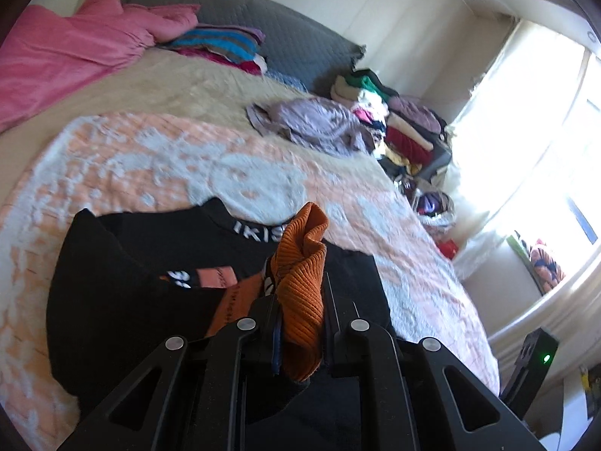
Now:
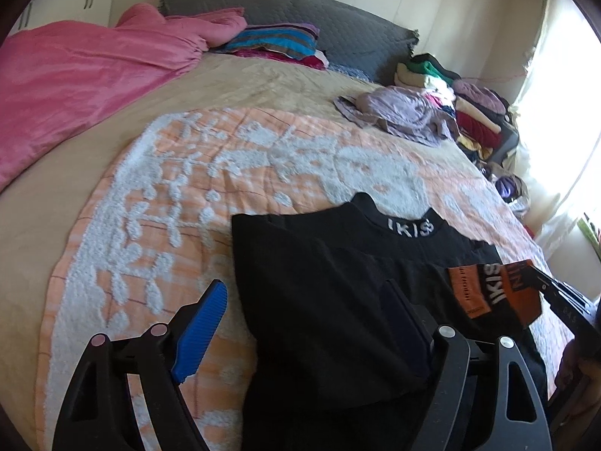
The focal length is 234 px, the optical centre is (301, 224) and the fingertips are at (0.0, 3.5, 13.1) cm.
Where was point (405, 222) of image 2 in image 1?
[257, 226]
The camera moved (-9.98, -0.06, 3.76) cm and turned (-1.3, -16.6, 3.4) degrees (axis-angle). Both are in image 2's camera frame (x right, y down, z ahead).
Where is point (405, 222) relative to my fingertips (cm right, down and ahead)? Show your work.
In image 1: (257, 226)
Lens distortion: too large to triangulate
Depth: about 27.8 cm
Right of the camera: about 13.3 cm
Down from the camera: about -0.3 cm
Offset = (right, down, depth) - fingertips = (13.3, -0.3, 27.8) - (0.0, 3.5, 13.1) = (13.3, -3.8, 14.7) cm
Between the fingers? no
